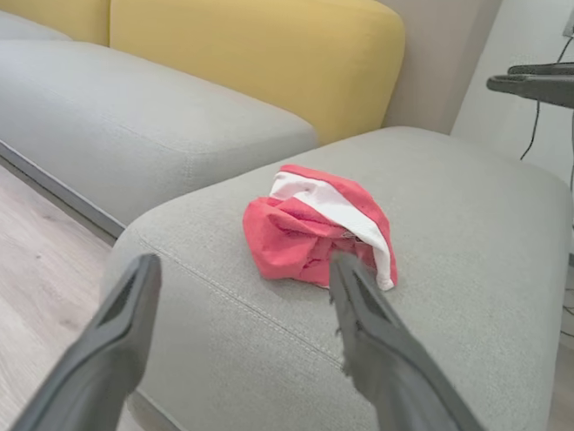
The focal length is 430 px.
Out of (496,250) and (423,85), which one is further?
(423,85)

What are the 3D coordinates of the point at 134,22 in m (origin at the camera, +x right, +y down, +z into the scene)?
(-0.609, -0.772, 1.650)

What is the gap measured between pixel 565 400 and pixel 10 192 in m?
1.51

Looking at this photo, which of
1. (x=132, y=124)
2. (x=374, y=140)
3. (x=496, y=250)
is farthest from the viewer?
(x=374, y=140)

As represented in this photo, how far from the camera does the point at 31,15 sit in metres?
1.99

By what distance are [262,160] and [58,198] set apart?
65.8 cm

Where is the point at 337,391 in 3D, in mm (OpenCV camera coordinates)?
(48, 172, 421)

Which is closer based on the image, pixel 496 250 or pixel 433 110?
pixel 496 250

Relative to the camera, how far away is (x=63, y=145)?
1046 mm

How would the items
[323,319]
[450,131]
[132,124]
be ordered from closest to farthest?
[323,319]
[132,124]
[450,131]

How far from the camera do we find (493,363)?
44.8 centimetres

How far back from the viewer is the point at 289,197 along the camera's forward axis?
1.565 feet

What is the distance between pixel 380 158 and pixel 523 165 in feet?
1.64

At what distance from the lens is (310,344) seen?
442mm

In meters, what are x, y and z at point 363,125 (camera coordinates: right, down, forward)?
(0.231, -0.277, 1.334)

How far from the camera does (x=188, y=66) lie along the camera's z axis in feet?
5.05

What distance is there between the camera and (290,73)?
1308mm

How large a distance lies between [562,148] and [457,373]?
4.206ft

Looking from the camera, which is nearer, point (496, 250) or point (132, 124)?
point (496, 250)

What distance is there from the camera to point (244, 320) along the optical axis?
0.47m

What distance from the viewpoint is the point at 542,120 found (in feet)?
4.67

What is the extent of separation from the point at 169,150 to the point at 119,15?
1.16 m
